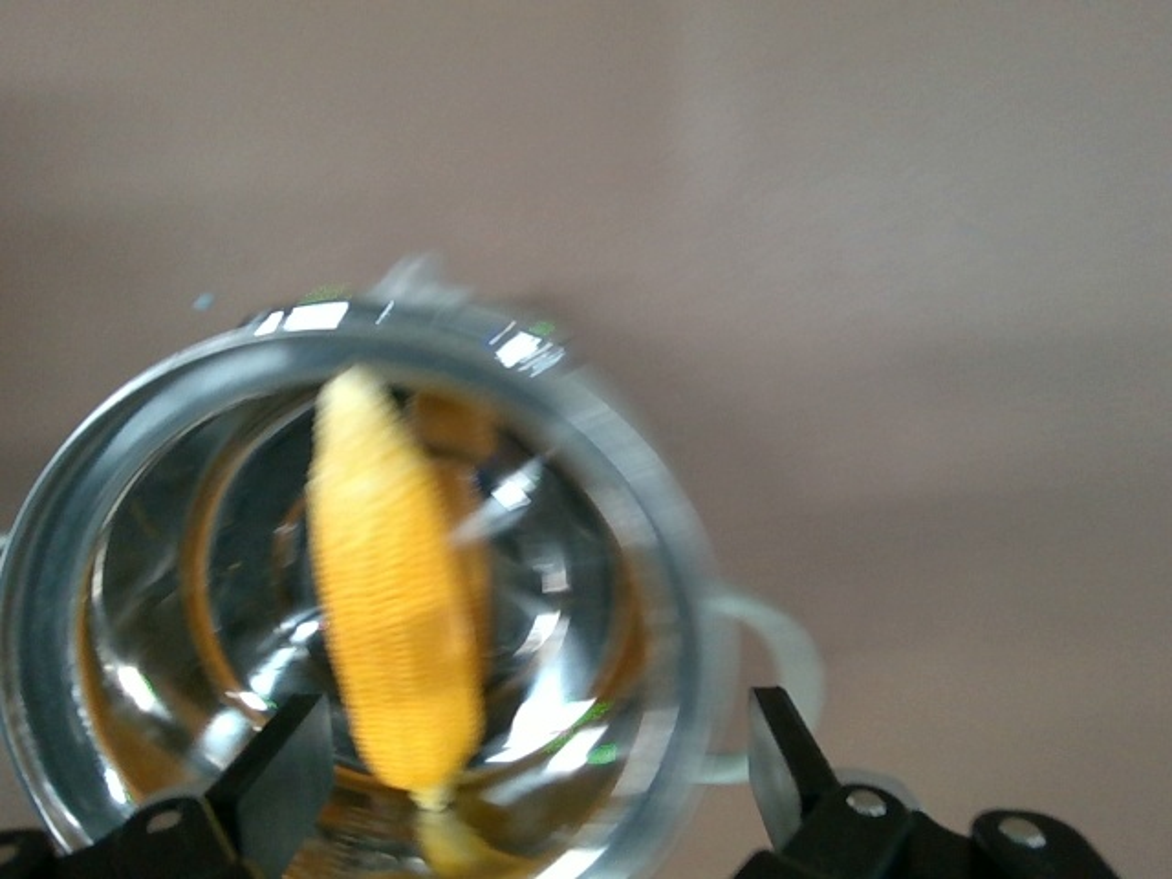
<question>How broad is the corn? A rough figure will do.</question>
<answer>5 cm</answer>
